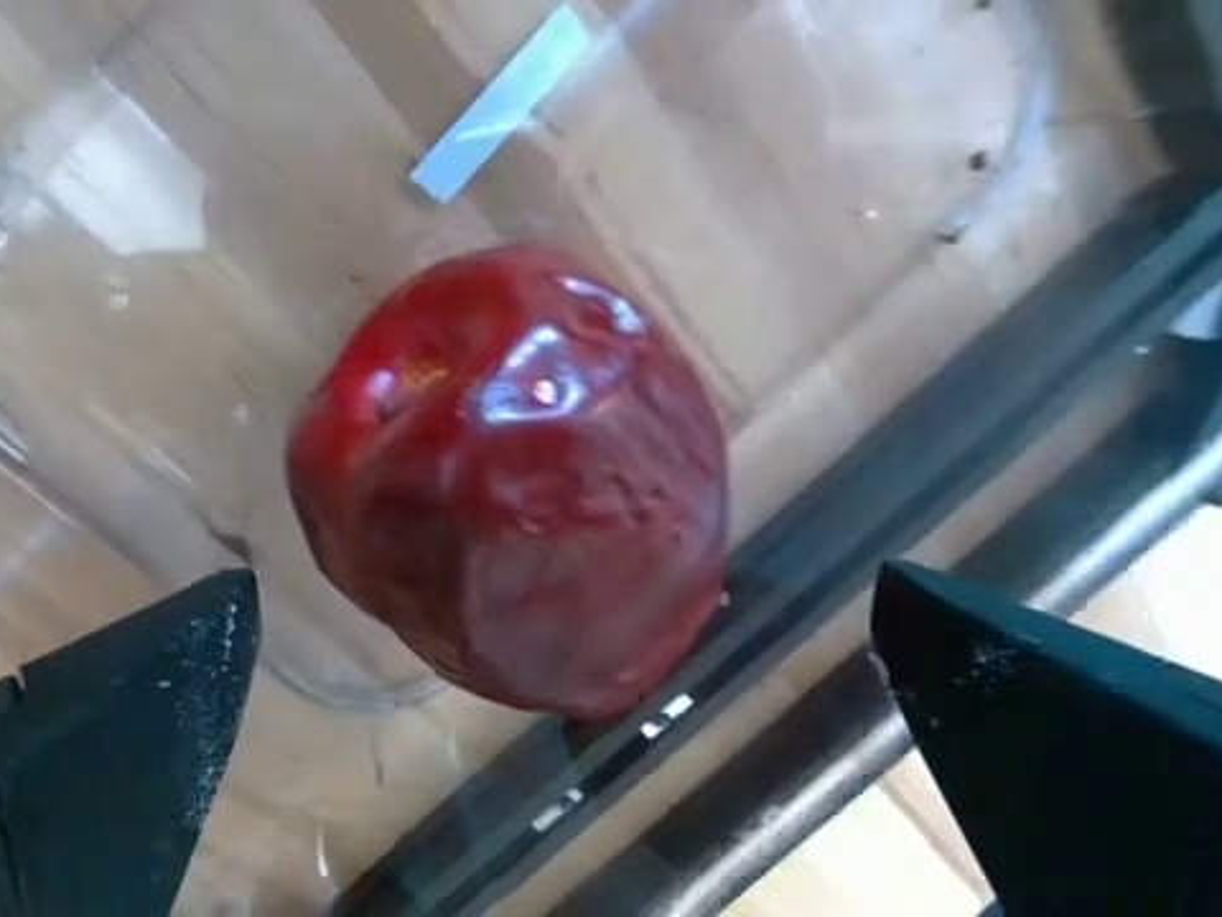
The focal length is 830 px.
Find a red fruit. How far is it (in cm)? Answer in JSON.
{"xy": [510, 477], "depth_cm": 11.7}
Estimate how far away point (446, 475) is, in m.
0.117
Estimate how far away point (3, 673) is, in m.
0.181
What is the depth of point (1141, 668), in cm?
7.2
